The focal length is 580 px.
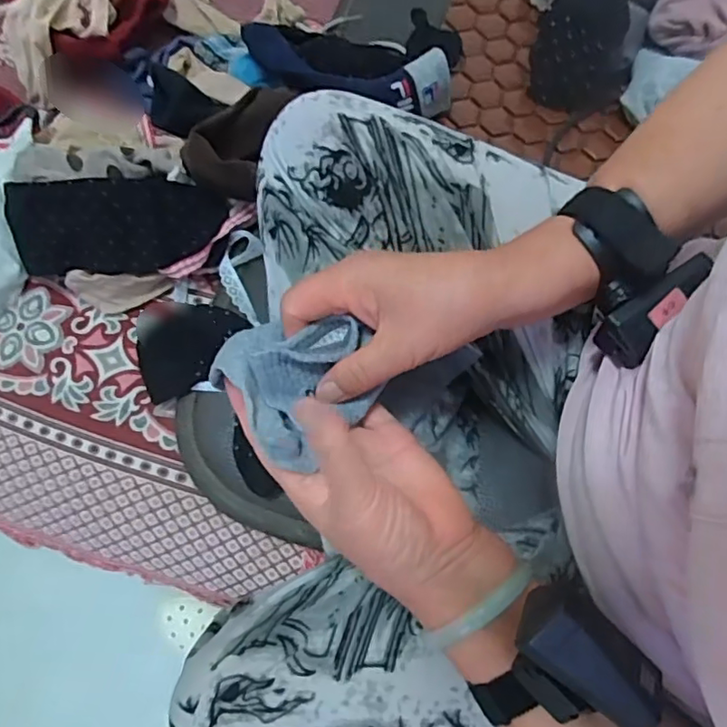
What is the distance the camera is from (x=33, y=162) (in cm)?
49.8

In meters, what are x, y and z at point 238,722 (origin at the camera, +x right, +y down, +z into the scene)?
(-0.075, 0.216, 0.336)

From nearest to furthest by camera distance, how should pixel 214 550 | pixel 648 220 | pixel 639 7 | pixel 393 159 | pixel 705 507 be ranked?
pixel 705 507
pixel 648 220
pixel 393 159
pixel 214 550
pixel 639 7

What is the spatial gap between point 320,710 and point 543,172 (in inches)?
15.21

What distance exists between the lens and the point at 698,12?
1.713 ft

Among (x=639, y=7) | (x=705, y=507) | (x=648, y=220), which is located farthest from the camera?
(x=639, y=7)

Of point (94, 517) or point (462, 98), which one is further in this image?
point (462, 98)

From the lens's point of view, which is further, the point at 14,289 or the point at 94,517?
the point at 14,289

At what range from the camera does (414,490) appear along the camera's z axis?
321 mm

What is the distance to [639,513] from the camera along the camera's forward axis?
10.77 inches

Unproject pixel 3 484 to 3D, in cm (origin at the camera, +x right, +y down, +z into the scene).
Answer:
(-30.7, 10.6, 50.4)

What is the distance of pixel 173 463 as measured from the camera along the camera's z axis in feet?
1.621

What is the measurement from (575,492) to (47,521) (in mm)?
431

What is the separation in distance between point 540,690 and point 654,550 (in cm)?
8.3

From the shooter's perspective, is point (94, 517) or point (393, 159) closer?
point (393, 159)

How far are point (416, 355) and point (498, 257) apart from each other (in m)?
0.068

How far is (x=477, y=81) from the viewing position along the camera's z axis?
23.98 inches

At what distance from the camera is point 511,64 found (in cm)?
61.2

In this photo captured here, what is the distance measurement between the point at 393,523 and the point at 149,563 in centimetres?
29.3

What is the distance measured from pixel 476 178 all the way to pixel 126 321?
332mm

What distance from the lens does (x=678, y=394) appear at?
0.834 feet

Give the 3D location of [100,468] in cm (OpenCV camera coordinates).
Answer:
(-22.0, 9.1, 49.5)

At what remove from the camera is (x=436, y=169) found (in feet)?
1.353
